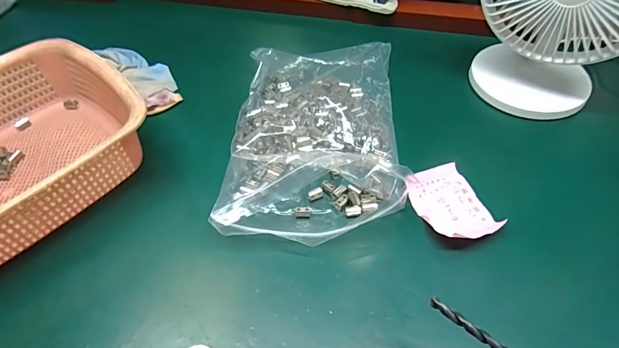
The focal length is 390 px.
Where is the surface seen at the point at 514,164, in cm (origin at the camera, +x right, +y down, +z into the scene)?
(22.0, -1.0, 42.0)

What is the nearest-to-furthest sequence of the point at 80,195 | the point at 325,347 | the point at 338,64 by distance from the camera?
1. the point at 325,347
2. the point at 80,195
3. the point at 338,64

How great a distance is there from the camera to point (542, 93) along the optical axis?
462 millimetres

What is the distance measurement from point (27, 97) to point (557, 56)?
1.956 feet

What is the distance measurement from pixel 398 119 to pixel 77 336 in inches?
15.43

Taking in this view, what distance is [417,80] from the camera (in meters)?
0.509

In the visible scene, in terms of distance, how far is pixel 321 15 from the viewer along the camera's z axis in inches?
23.29

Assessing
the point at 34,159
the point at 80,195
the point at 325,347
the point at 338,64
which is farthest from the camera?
the point at 338,64

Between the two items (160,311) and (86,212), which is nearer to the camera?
(160,311)

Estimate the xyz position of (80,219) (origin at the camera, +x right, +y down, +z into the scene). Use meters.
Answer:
(-0.219, 0.043, 0.373)

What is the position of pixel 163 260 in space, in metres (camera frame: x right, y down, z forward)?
(-0.130, 0.077, 0.347)

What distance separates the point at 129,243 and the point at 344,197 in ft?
0.671

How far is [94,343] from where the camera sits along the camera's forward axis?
305 millimetres

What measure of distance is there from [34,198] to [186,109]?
207 mm

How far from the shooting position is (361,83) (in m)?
0.491

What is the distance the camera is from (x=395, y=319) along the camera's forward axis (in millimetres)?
312

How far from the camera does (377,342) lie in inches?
11.86

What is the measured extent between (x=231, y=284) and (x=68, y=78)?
1.098ft

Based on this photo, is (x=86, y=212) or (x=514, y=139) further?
(x=514, y=139)

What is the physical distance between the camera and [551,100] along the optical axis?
0.455 m

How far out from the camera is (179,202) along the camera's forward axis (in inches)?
15.29

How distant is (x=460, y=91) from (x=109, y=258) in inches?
17.09
